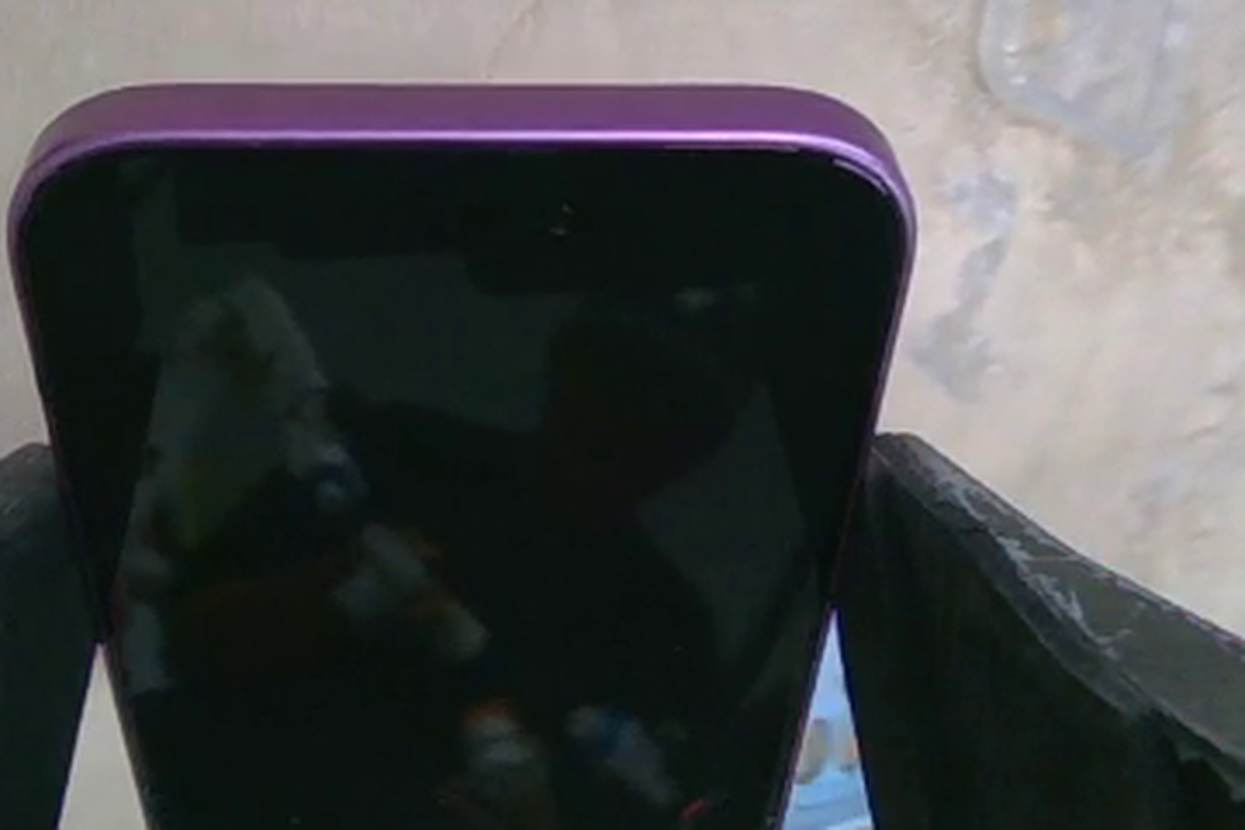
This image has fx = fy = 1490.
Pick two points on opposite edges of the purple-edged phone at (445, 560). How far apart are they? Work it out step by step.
Physical size ≈ 6.7 cm
Edge pixels: (91, 560), (838, 560)
Size in the image = 838 - 91 = 747 px
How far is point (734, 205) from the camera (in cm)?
11.5
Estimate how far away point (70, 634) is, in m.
0.129
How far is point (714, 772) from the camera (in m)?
0.149
